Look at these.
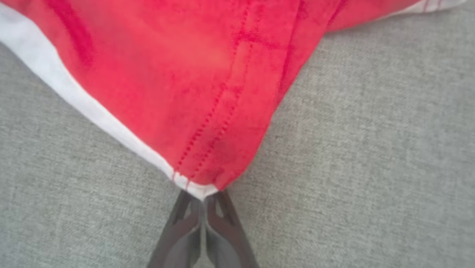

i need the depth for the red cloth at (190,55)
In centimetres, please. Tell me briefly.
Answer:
Maybe 10.0 cm.
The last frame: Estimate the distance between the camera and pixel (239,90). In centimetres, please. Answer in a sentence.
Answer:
Its depth is about 10.0 cm.
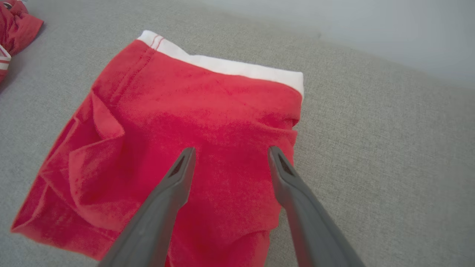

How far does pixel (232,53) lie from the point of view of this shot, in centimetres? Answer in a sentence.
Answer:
It's 21.3 cm away.
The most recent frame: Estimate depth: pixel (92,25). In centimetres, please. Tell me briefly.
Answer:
Around 25.1 cm.
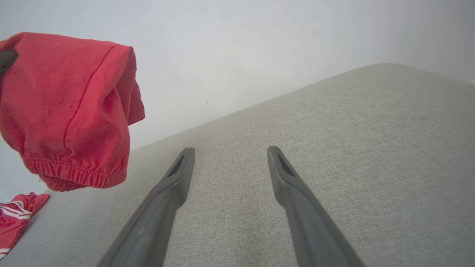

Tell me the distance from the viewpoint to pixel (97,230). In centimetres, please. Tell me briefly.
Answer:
About 27.8 cm from the camera.
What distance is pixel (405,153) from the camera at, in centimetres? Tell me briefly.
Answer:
Around 19.6 cm.
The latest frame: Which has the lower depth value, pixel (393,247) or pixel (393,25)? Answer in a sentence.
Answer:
The nearer one is pixel (393,247).
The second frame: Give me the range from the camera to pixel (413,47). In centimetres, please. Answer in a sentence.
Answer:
It's 29.6 cm away.
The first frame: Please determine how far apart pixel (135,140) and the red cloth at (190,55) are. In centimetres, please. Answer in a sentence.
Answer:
It comes to 3.7 cm.
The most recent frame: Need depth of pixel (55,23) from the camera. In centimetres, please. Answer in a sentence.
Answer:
It's about 47.5 cm away.
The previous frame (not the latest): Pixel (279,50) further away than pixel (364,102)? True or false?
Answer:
true
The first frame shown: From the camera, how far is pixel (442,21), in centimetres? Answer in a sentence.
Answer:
I'd say 12.3 cm.
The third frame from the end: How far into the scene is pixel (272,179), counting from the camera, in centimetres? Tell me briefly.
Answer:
Estimated at 10.2 cm.
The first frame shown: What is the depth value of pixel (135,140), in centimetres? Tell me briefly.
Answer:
About 9.7 cm.
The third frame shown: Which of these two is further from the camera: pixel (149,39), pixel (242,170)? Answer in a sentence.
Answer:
That would be pixel (149,39).
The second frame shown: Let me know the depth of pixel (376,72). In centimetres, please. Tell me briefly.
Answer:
19.7 cm.
